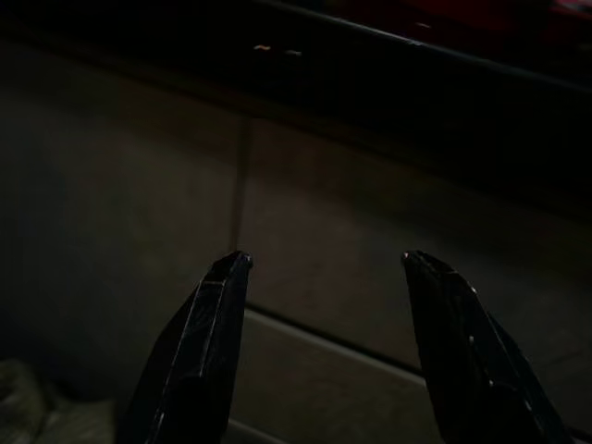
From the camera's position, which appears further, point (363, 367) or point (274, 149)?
point (363, 367)

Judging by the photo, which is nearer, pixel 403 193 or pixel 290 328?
pixel 403 193

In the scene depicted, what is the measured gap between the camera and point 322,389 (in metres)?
0.336

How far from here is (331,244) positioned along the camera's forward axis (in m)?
0.245

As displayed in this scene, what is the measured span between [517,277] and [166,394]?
0.218 metres

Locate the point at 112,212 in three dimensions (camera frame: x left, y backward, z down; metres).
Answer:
(0.145, -0.286, -0.002)

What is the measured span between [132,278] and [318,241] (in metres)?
0.180

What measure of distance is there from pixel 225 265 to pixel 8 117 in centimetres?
26.2

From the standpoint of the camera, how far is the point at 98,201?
28.4cm

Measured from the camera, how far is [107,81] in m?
0.226

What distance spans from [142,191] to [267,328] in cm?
14.6

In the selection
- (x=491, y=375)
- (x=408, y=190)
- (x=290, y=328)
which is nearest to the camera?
(x=491, y=375)

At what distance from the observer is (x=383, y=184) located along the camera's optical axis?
0.212 meters

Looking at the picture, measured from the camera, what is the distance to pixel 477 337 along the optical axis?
7.4 cm

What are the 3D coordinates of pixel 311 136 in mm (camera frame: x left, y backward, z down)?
(-6, -209, -44)

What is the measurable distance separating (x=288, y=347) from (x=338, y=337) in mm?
49

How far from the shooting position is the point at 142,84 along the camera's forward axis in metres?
0.220

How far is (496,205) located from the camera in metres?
0.200

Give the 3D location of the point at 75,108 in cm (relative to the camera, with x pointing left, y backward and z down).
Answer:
(14.7, -24.3, -6.9)

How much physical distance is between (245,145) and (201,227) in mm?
78

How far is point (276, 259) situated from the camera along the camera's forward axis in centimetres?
26.6

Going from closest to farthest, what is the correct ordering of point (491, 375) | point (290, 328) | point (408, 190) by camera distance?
point (491, 375) < point (408, 190) < point (290, 328)

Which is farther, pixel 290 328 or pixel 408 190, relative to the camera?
pixel 290 328
